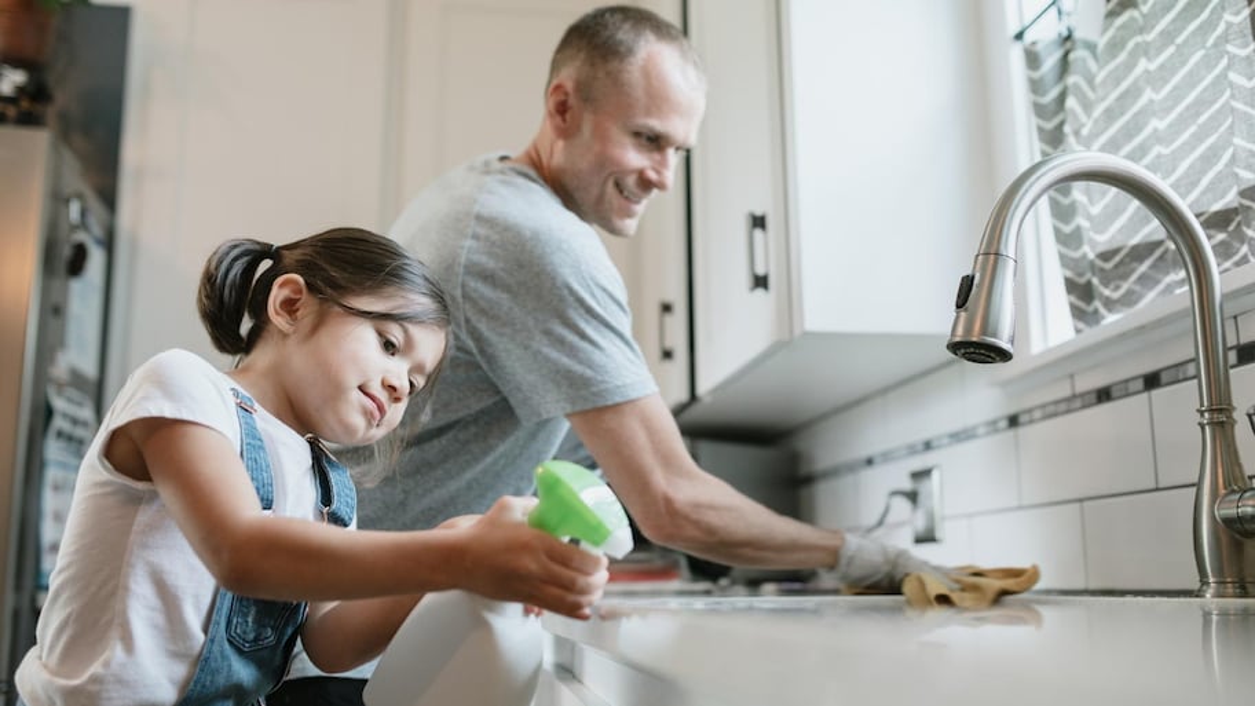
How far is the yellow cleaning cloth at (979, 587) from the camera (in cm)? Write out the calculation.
Endpoints: (902, 586), (1037, 582)
Real size ≈ 13.0 cm
Apparent size = sqrt((1037 - 902)^2 + (586 - 582)^2) = 135 px
Focal length ≈ 1180 px
Distance = focal length * real size / apparent size = 1180 * 13.0 / 135 = 113.6 cm
